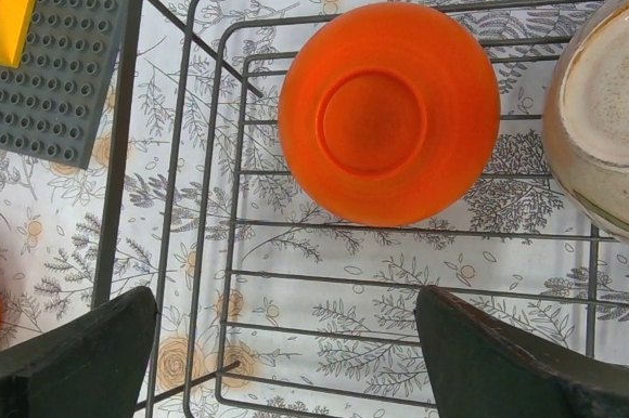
> Horizontal direction for moving the orange bowl near (389, 98) to the dish rack near (253, 74)? (left/right)
left
> If the fingers spread to 20 cm, is the orange bowl near (389, 98) narrow enough for them?
yes
> With the camera as the reference point, is the orange bowl near (389, 98) closer or farther than the dish rack near (253, 74)?
closer
